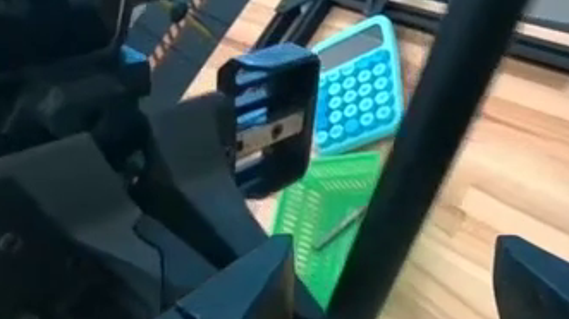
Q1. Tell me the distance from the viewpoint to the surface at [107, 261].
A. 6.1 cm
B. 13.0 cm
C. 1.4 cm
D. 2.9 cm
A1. B.

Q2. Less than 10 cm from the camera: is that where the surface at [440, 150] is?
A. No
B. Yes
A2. B.

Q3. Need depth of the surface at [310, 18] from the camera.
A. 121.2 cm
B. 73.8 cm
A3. B.

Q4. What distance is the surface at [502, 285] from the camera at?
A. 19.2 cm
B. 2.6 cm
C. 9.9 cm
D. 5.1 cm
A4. C.

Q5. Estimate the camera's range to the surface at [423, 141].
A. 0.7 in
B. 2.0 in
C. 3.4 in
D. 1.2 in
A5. C.

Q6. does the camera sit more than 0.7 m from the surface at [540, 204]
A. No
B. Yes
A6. A.

